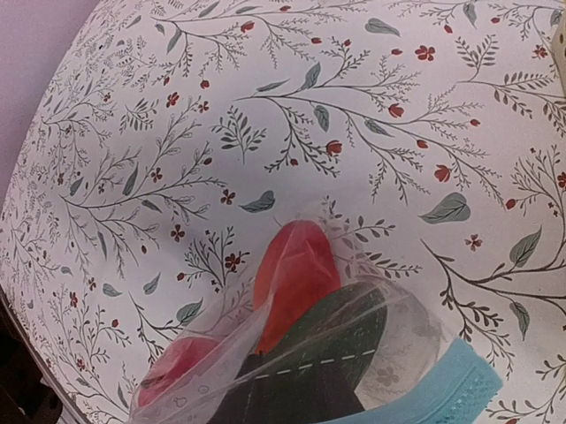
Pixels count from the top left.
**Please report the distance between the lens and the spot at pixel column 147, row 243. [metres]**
About 0.249 metres from the camera.

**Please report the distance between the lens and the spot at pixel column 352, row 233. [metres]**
About 0.193 metres from the camera.

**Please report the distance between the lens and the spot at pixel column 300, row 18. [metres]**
About 0.242 metres from the camera.

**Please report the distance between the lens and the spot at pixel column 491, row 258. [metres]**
About 0.159 metres from the camera.

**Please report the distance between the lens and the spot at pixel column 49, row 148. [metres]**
About 0.360 metres from the camera.

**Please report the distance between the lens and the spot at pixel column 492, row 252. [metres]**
About 0.159 metres from the camera.

